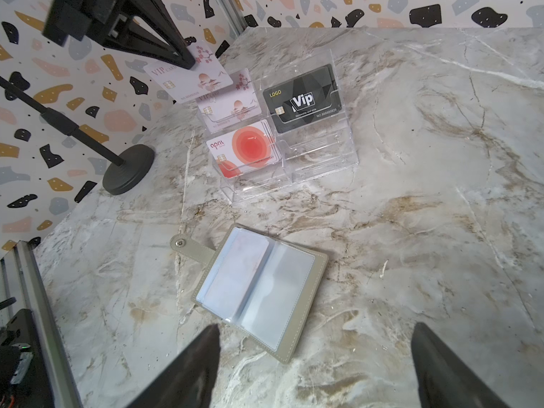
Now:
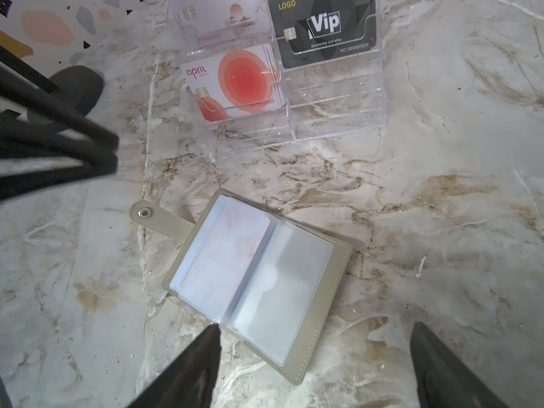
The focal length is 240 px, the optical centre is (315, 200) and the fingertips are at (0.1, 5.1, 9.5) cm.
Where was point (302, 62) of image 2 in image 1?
[290, 127]
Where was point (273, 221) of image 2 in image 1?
[271, 242]
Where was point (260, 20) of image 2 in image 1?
[254, 107]
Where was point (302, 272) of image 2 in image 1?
[291, 279]
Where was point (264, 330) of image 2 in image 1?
[263, 325]
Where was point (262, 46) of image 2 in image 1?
[260, 121]
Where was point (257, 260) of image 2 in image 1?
[259, 273]
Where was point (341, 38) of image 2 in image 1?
[316, 108]
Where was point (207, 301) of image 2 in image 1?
[222, 307]
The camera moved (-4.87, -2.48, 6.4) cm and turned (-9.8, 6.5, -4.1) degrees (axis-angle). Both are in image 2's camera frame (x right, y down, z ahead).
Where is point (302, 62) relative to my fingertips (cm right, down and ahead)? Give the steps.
Match in image 1: (290, 127)
Lens distortion: small
Without the rotation = (290, 127) rotated by (9.8, -6.5, 4.1) degrees = (267, 75)
Parallax in x = 267 - 302 = -35 px
Pixels from centre = 267 - 315 = -48 px
Depth = (focal length × move right - pixels from centre × move ahead) / parallax = (240 × (-4.87) - (-48) × 6.4) / (-35) = (-1168.8 - (-307.2)) / (-35) = -861.6 / (-35) = 24.6 cm
Right of the camera ≈ -1.4 cm
Down from the camera ≈ -13.2 cm
From the fingertips = (right, down, depth) - fingertips = (-1.4, -13.2, 24.6) - (0.1, 5.1, 9.5) = (-1.5, -18.3, 15.1) cm
Between the fingers? no
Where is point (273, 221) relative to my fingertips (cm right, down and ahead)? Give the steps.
Match in image 1: (271, 242)
Lens distortion: small
Without the rotation = (271, 242) rotated by (9.8, -6.5, 4.1) degrees = (241, 197)
Parallax in x = 241 - 273 = -32 px
Pixels from centre = 241 - 315 = -74 px
Depth = (focal length × move right - pixels from centre × move ahead) / parallax = (240 × (-4.87) - (-74) × 6.4) / (-32) = (-1168.8 - (-473.6)) / (-32) = -695.2 / (-32) = 21.7 cm
Right of the camera = (x - centre x) × depth / focal length = (273 - 315) × 21.7 / 240 = -3.8 cm
Down from the camera = (y - centre y) × depth / focal length = (221 - 200) × 21.7 / 240 = 1.9 cm
From the fingertips = (right, down, depth) - fingertips = (-3.8, 1.9, 21.7) - (0.1, 5.1, 9.5) = (-3.9, -3.2, 12.2) cm
Between the fingers? no
